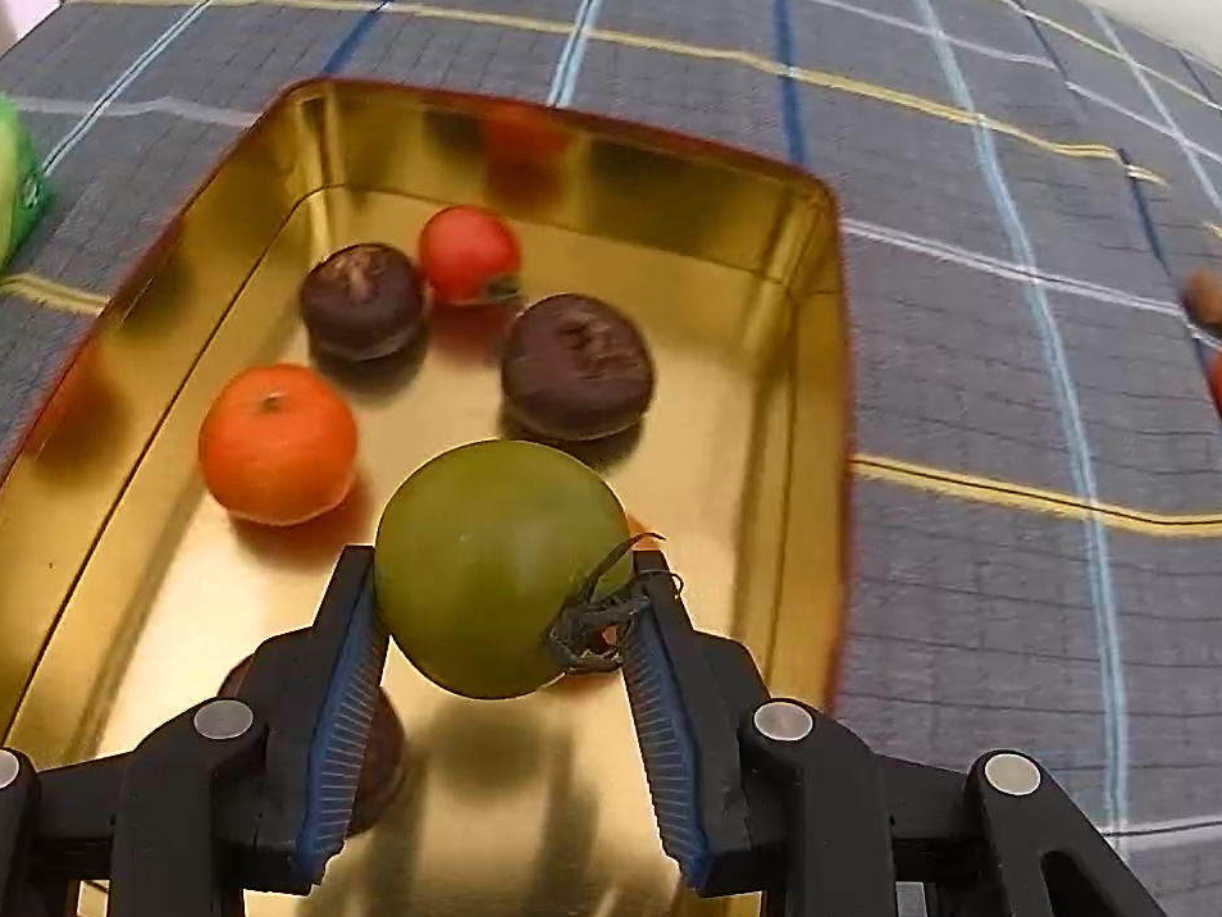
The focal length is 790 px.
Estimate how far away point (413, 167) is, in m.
0.26
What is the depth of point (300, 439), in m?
0.18
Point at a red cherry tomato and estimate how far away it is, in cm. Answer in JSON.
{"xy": [470, 258], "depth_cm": 22.5}
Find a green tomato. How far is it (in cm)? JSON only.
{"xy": [498, 529], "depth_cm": 10.0}
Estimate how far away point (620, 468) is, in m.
0.21
